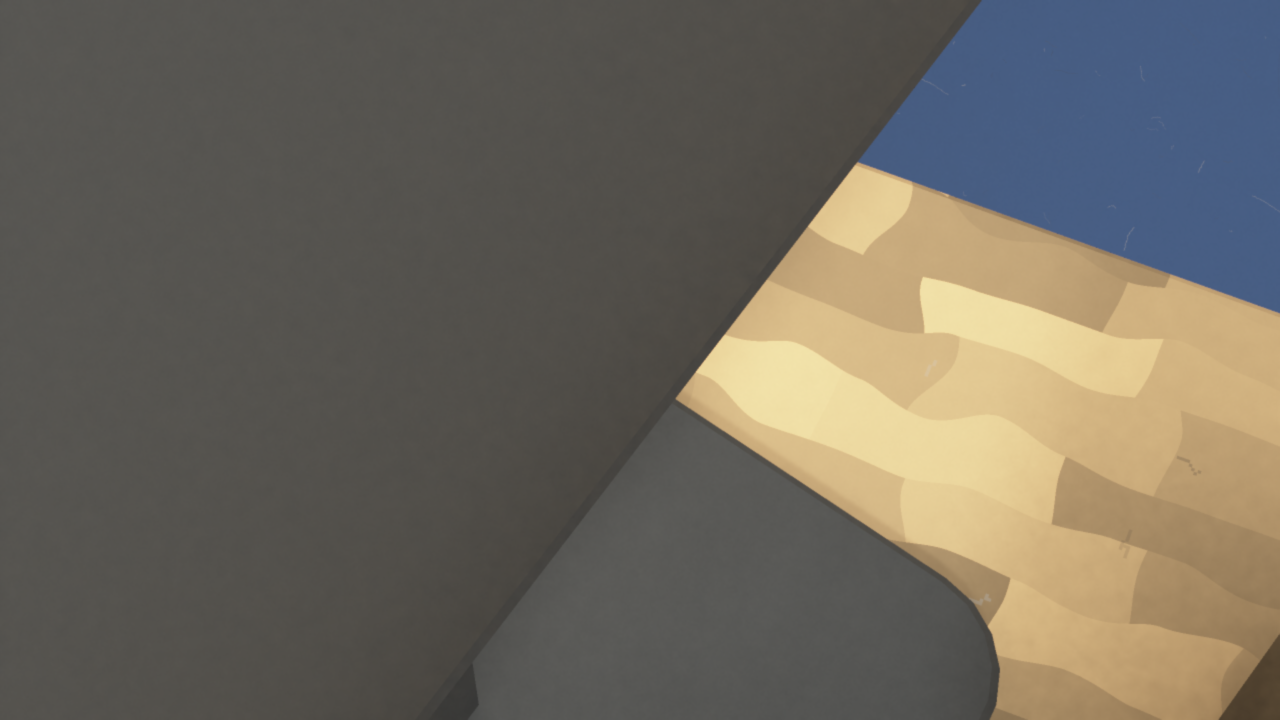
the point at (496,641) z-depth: 24 inches.
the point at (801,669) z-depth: 24 inches.
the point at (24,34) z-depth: 9 inches.
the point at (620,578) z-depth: 24 inches.
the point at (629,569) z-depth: 24 inches.
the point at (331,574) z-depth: 16 inches.
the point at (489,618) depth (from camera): 20 inches.
